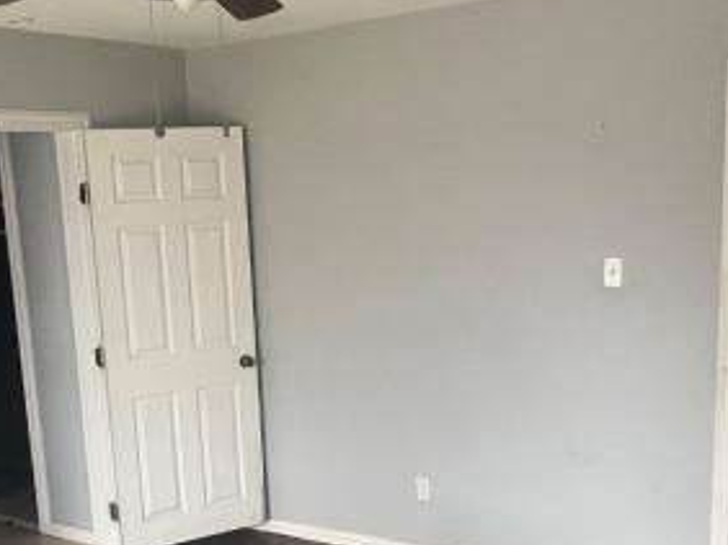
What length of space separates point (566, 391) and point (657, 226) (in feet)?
2.34

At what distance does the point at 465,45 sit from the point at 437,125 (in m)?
0.32

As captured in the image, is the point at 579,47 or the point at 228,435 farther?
the point at 228,435

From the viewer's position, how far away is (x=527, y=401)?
379cm

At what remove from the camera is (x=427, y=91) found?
153 inches

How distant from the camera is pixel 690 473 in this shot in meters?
3.48

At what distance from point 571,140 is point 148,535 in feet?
7.98

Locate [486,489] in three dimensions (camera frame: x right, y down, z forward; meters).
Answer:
(0.52, 0.92, 3.92)

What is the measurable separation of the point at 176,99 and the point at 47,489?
1.99 m

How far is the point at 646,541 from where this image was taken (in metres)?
3.59

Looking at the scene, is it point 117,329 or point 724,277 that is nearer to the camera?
point 724,277

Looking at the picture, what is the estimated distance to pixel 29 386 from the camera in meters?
4.51

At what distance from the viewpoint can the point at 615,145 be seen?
11.6 feet

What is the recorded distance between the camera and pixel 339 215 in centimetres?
416

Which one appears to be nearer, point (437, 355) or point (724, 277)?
point (724, 277)

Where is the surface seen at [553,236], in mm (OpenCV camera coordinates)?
(717, -125, 3672)

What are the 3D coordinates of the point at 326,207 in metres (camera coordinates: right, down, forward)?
(-0.17, -0.27, 4.19)

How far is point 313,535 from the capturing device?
441cm

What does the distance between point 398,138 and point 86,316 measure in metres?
1.51

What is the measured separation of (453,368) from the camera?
12.9 ft

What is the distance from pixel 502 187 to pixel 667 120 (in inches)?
25.3
